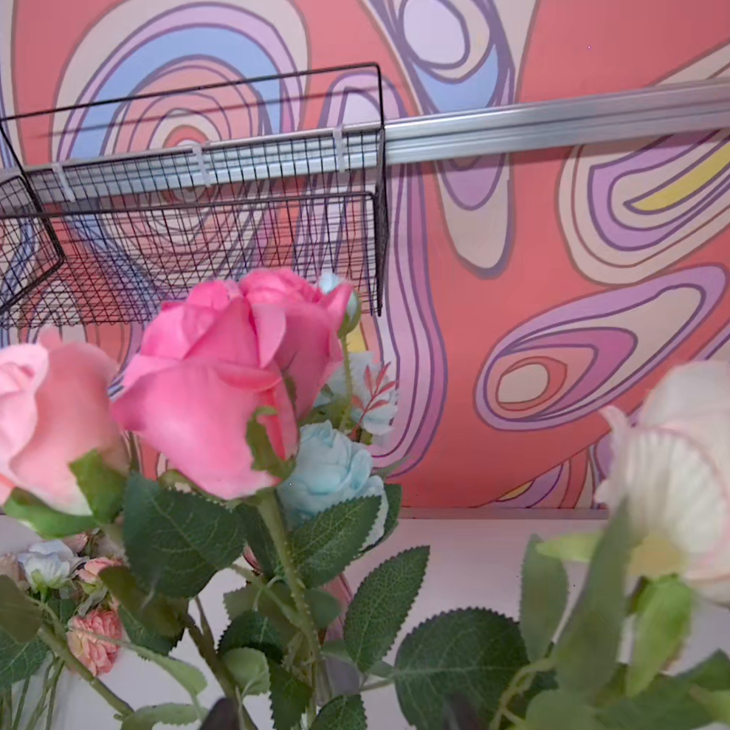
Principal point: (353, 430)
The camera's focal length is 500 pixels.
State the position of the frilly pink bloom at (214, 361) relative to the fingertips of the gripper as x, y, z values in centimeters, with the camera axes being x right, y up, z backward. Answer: [-3.2, 7.1, -4.5]
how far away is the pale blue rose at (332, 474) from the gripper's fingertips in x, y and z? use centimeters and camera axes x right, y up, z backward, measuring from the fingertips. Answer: [0.2, 3.5, -12.7]
